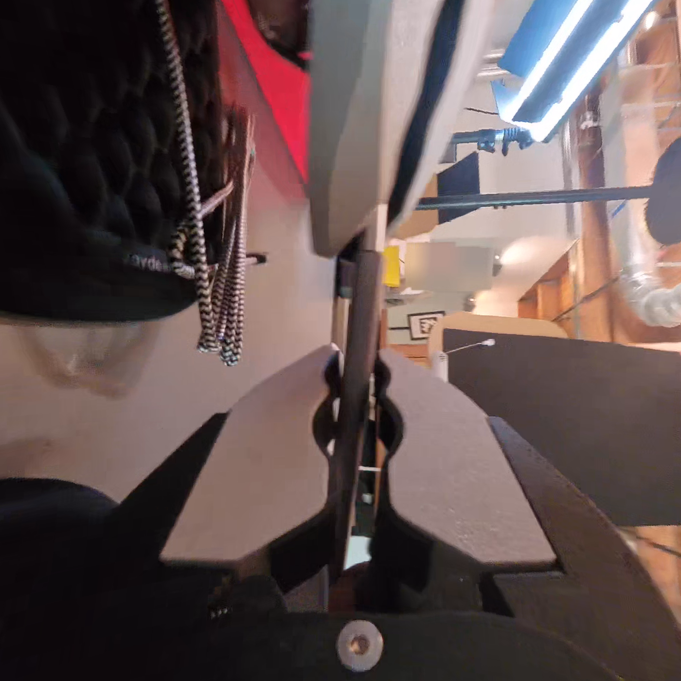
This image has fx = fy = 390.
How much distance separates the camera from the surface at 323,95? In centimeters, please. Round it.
9
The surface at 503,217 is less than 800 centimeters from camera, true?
yes
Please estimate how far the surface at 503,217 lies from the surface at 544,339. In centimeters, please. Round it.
501
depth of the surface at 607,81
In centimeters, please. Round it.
362
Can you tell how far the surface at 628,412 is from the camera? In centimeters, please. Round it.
60
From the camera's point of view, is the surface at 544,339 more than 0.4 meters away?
yes
